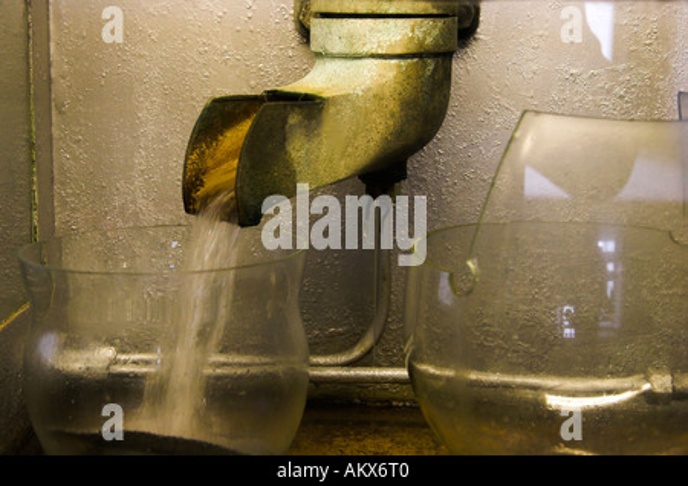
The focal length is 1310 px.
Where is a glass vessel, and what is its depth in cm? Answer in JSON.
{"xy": [164, 346], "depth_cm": 88.7}
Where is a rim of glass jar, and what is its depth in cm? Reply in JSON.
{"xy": [142, 274], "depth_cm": 85.0}
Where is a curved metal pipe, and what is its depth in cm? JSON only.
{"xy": [327, 112], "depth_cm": 91.4}
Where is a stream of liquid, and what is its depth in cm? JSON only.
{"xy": [194, 323], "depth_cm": 87.9}
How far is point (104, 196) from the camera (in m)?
1.13
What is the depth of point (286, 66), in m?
1.10
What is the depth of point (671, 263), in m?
0.90
